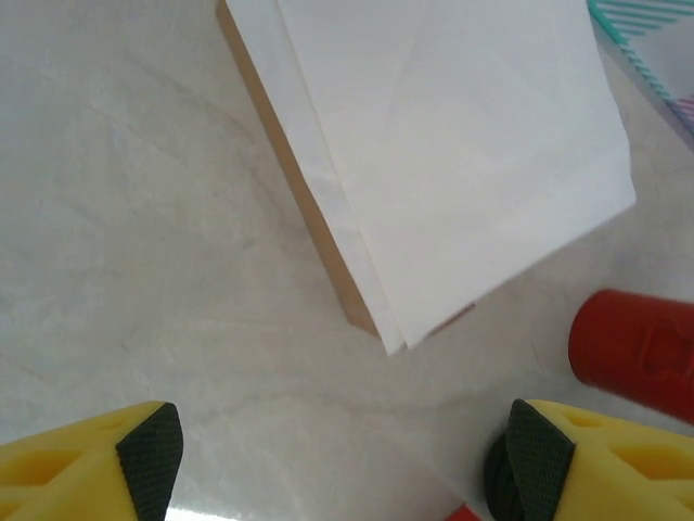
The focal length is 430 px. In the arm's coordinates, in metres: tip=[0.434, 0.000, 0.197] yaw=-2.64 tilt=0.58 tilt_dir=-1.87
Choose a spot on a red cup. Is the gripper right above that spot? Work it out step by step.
Red cup: pixel (630, 341)
Going straight down, the gripper lands at: (217, 306)
Offset right in the picture ≈ 0.296 m
Offset up in the picture ≈ -0.042 m
Picture right, in the arm's axes = (cos(yaw), sin(yaw)) = (cos(-2.64), sin(-2.64)) = (-0.877, -0.481)
Picture up, in the arm's axes = (-sin(yaw), cos(yaw)) = (0.481, -0.877)
Move = offset right × picture right + offset up × picture up = 0.296 × (-0.877, -0.481) + (-0.042) × (0.481, -0.877) = (-0.280, -0.106) m
Target = tip + move = (0.434, 0.000) + (-0.280, -0.106) = (0.154, -0.106) m
Distance to move = √((-0.280)² + (-0.106)²) = 0.299 m
Lined up (within 0.02 m)? 0.299 ≥ 0.02, so no
